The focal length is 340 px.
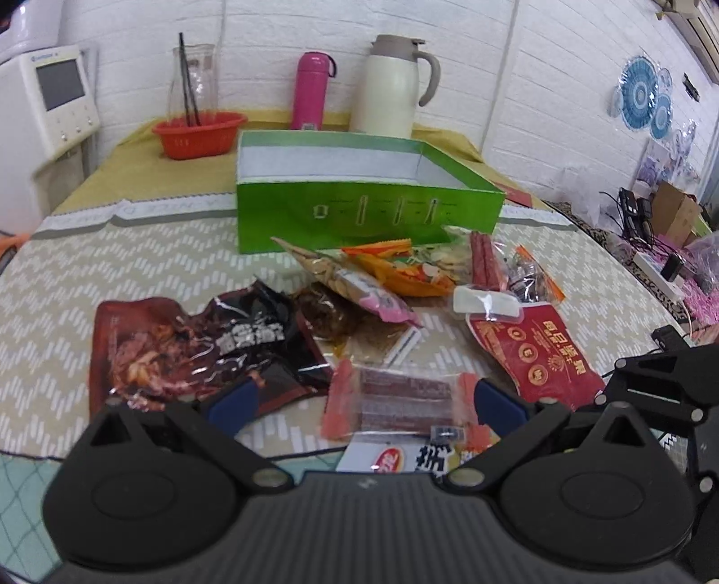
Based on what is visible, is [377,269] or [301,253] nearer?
[301,253]

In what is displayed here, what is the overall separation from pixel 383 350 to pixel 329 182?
14.8cm

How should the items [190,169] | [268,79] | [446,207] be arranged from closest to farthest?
[446,207] < [190,169] < [268,79]

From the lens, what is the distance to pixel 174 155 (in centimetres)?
47.5

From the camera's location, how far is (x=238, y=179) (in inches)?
9.71

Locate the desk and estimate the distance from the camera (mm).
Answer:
(135, 270), 245 mm

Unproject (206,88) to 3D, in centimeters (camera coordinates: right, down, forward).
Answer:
(-29.3, -37.7, 45.8)

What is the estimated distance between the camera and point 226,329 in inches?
7.42

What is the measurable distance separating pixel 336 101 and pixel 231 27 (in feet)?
0.981

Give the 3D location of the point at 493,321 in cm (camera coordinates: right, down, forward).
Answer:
(9.2, 1.7, 24.0)

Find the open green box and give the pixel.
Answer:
(368,216)

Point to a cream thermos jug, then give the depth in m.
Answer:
[391, 86], 0.552 m

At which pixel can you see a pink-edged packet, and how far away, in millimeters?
[355, 288], 197 millimeters

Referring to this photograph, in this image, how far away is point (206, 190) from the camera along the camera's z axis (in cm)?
38.7

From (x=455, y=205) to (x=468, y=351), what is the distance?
0.528ft

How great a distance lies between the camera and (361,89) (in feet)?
1.906

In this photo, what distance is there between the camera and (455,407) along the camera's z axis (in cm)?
18.6

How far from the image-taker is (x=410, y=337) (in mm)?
229

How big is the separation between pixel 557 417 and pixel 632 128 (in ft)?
4.663

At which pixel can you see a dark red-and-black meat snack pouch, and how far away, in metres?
(193, 346), 0.178 metres

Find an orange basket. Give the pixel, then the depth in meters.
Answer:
[197,135], 0.454 meters

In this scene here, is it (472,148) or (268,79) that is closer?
(268,79)

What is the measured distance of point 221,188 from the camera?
1.299ft
